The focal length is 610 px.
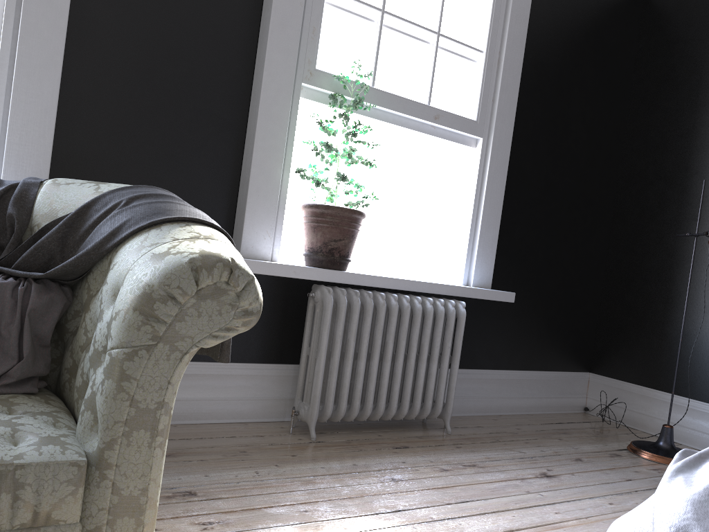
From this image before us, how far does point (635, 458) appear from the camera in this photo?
12.4ft

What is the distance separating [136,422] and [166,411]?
3.0 inches

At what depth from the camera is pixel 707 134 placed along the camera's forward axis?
447 centimetres

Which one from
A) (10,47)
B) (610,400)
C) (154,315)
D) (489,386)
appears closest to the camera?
(154,315)

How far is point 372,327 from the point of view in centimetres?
352

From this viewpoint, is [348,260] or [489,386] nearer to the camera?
[348,260]

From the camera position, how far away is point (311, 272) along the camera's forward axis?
3.28 metres

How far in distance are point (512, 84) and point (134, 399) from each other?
3486 mm

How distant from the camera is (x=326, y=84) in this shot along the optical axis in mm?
3429

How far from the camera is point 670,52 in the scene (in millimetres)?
4774

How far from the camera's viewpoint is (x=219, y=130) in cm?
324

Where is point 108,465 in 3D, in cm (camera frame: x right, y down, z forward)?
(-59, 45, 147)

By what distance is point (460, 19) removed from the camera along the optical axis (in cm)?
392

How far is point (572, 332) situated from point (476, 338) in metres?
1.04

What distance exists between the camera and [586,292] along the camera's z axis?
16.3ft

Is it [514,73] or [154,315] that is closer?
[154,315]

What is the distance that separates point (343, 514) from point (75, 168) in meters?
1.98

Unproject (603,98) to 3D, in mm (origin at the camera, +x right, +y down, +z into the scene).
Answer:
(1972, -1422, 4864)

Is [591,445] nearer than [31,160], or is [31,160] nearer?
[31,160]

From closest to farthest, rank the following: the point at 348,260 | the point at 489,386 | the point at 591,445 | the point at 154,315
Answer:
the point at 154,315, the point at 348,260, the point at 591,445, the point at 489,386

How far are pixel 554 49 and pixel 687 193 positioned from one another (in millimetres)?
1452

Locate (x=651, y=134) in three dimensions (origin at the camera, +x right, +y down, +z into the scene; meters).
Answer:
(2.34, -1.13, 4.84)

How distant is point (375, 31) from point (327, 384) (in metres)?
2.05
